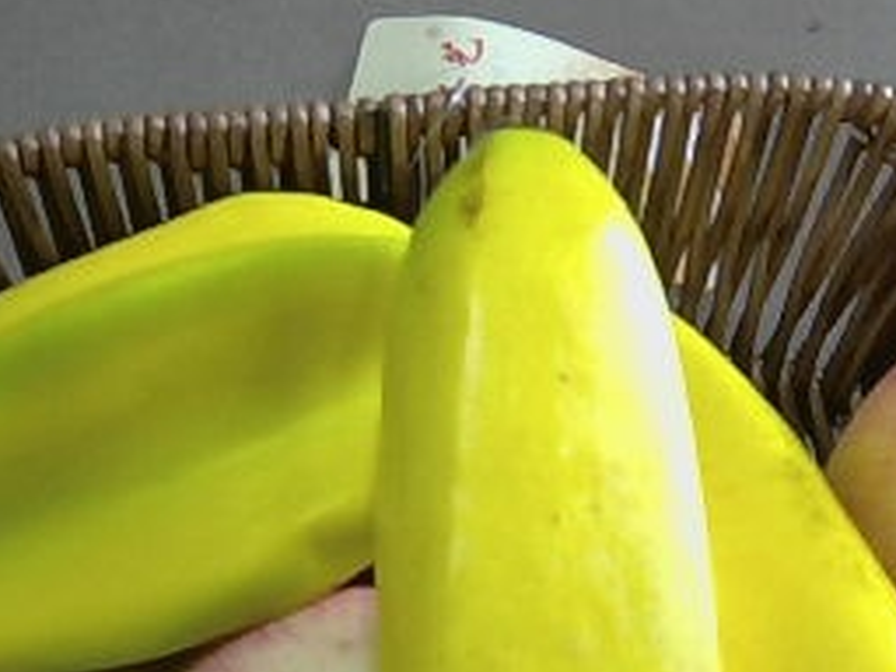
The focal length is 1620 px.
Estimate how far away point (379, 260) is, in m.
0.22
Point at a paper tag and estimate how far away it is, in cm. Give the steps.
Location: (414, 54)
Edge pixels: (358, 57), (596, 57)
Size in the image = 596 − 358 = 238 px
Real size ≈ 4.4 cm
Distance from the camera = focal length × real size / size in the image = 1620 × 4.4 / 238 = 29.9 cm
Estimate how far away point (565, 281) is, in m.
0.18
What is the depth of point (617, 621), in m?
0.17
